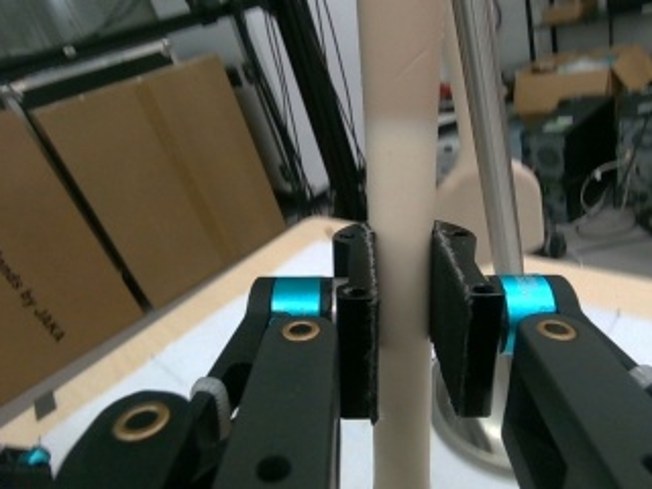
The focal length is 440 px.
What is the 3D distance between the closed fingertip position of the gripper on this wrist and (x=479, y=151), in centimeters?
14.9

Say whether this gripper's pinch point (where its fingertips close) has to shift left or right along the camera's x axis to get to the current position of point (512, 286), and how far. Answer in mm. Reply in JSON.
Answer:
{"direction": "right", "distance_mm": 18}

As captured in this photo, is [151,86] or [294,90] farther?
[151,86]

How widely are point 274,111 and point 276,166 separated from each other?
893 millimetres

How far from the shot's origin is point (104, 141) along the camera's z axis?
5.639 feet

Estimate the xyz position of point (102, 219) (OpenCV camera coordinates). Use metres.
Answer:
(-0.858, -0.098, 1.761)

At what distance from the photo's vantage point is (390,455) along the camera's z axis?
4.73 inches

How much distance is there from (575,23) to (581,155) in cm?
154.9

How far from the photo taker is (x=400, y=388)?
108mm

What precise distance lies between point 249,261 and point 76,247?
1.342m

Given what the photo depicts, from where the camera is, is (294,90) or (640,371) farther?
(294,90)

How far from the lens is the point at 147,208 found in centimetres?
184.9

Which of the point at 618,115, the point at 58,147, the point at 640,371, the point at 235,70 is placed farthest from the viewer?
the point at 235,70

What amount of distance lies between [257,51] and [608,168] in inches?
48.22

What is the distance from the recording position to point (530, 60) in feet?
9.179

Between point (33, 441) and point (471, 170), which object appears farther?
point (33, 441)

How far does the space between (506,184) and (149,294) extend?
6.240 feet

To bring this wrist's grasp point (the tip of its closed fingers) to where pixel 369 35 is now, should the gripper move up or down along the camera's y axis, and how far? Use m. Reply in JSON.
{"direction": "up", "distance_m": 0.049}

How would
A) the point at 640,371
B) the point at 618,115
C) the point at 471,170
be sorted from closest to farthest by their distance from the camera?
1. the point at 640,371
2. the point at 471,170
3. the point at 618,115

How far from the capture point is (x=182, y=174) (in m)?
1.902

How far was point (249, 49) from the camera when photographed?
131.2 centimetres

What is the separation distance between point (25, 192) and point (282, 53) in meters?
1.025

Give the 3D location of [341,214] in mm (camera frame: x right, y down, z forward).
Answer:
(57, -105, 1575)

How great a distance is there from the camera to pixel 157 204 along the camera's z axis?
187.1cm

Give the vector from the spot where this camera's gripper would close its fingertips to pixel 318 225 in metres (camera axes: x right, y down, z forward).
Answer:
(-0.026, -0.039, 0.596)

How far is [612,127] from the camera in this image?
5.071 feet

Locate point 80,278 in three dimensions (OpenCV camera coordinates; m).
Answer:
(-0.939, 0.129, 1.755)
